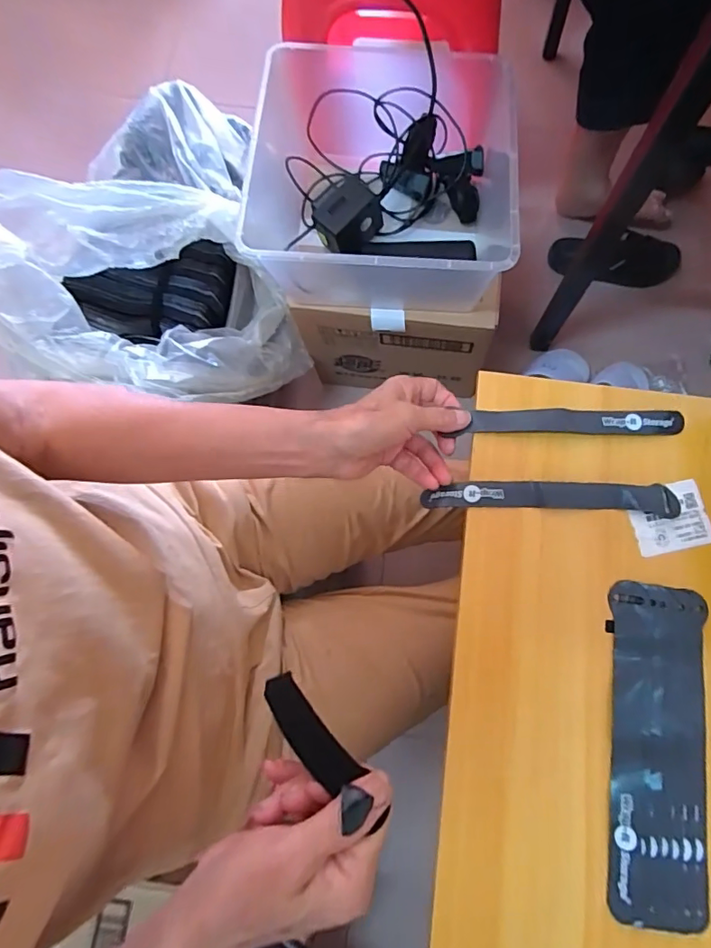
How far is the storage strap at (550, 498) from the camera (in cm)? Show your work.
Endpoints: (420, 496), (680, 501)
True span ≈ 19.8 cm
Apparent span = √((680 − 420)² + (501 − 496)²) = 260 px
Focal length ≈ 500 px
Distance from the camera = focal length × true span / apparent span = 500 × 19.8 / 260 = 38.1 cm
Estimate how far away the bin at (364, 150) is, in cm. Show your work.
Endpoints: (243, 186), (518, 186)
True span ≈ 34.5 cm
Apparent span = 518 − 243 = 275 px
Distance from the camera = focal length × true span / apparent span = 500 × 34.5 / 275 = 62.7 cm
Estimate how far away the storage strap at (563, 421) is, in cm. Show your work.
Endpoints: (443, 432), (681, 431)
True span ≈ 18.9 cm
Apparent span = √((681 − 443)² + (432 − 431)²) = 238 px
Distance from the camera = focal length × true span / apparent span = 500 × 18.9 / 238 = 39.7 cm
